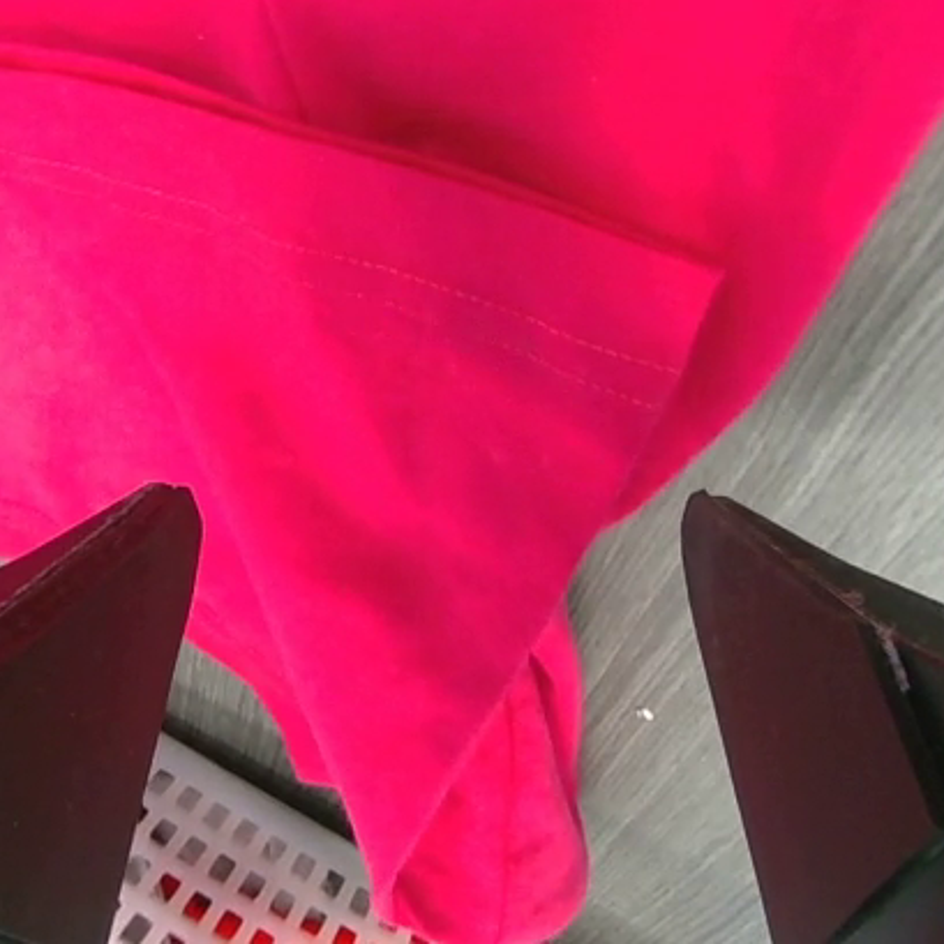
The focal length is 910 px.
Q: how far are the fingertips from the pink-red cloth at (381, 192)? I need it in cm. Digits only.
5.2
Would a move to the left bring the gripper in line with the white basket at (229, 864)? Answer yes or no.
yes
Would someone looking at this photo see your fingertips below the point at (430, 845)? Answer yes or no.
no
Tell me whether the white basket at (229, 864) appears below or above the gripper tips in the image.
below
